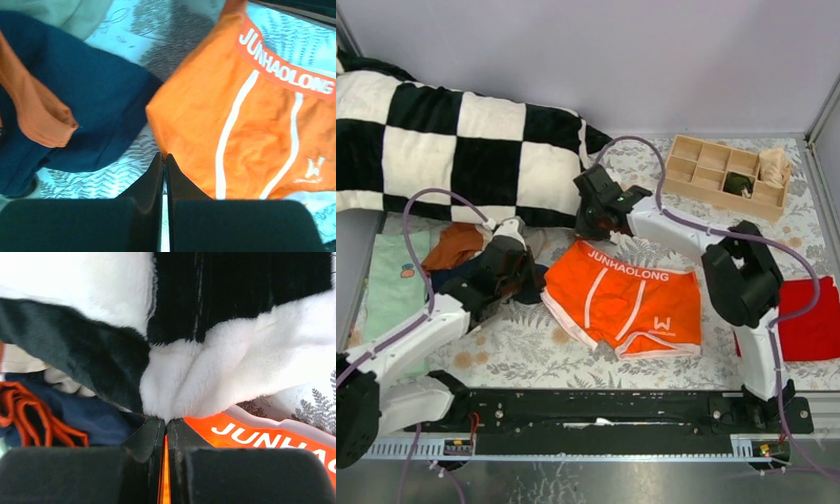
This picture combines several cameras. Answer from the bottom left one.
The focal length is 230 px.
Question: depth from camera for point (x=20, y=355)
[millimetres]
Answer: 257 millimetres

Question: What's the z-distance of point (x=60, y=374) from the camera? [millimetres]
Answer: 235 millimetres

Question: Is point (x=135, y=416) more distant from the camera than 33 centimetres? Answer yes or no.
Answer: no

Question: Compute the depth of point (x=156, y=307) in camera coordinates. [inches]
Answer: 4.8 inches

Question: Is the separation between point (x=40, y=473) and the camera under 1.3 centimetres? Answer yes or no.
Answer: no

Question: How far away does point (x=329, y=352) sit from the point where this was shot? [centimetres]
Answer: 13.3 centimetres

